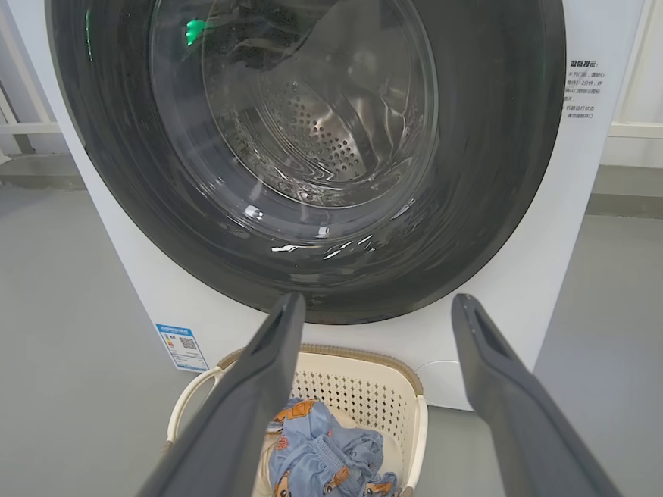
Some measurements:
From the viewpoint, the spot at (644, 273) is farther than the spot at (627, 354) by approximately 0.180 m.
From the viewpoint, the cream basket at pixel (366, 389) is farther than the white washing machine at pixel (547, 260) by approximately 0.148 m.
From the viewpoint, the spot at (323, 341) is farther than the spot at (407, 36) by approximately 0.211 m.
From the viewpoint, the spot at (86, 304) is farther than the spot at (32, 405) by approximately 0.229 m.
